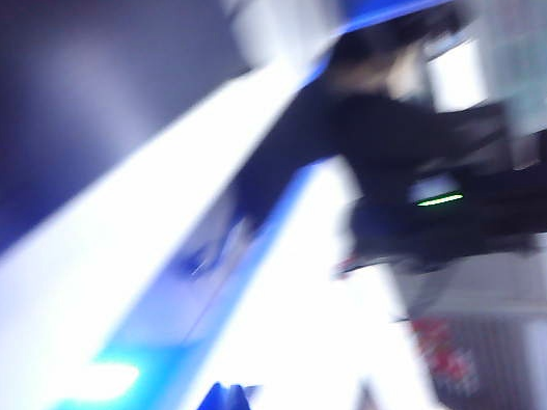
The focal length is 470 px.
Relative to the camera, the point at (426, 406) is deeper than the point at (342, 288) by 0.172 meters.
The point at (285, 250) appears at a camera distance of 0.388 meters.
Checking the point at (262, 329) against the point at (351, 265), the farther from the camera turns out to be the point at (351, 265).
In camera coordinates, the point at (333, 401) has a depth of 0.433 meters.
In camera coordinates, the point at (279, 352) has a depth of 0.364 meters.
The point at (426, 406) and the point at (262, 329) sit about 0.411 meters from each other.
